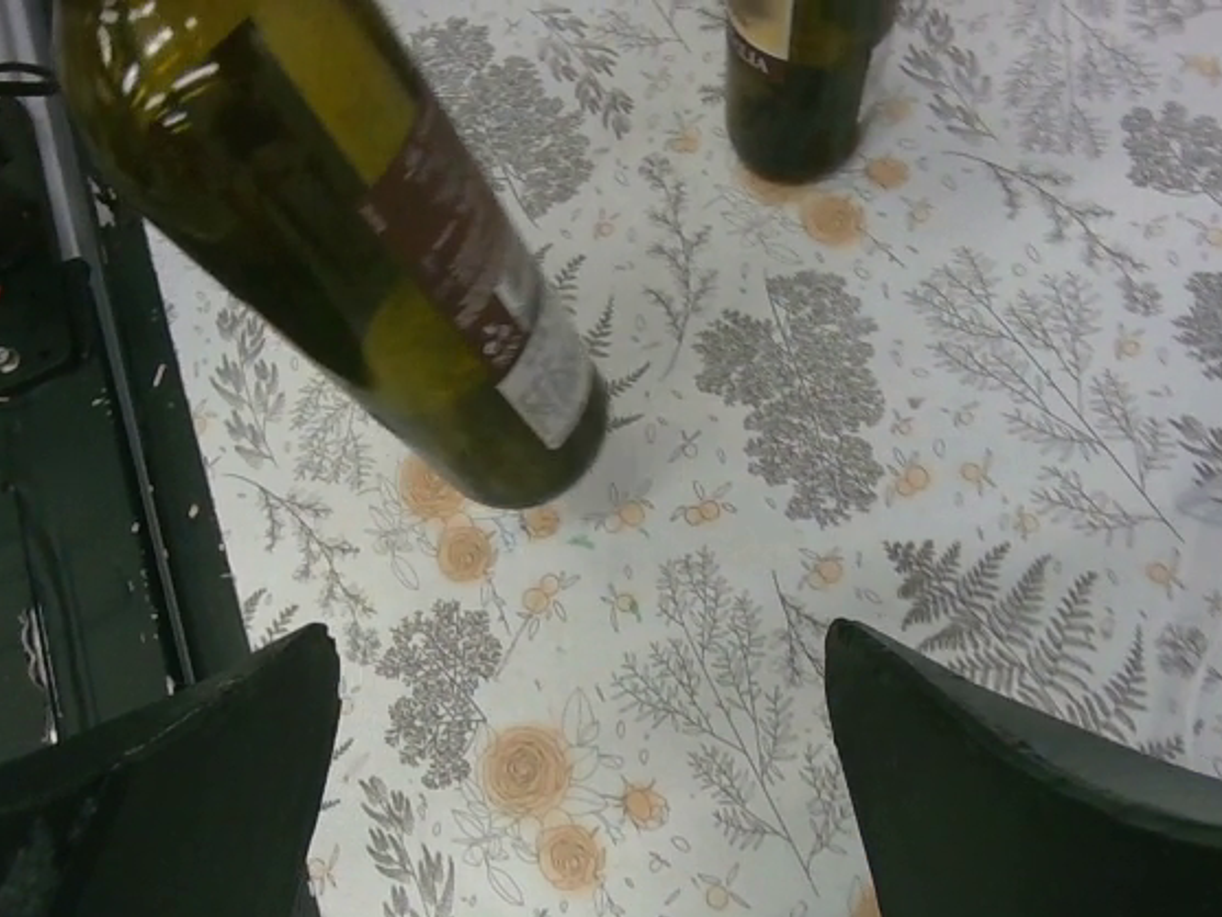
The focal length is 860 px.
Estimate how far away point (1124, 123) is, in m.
0.43
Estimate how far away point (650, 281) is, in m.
0.44
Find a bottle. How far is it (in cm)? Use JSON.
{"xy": [275, 130], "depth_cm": 17.9}
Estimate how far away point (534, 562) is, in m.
0.41
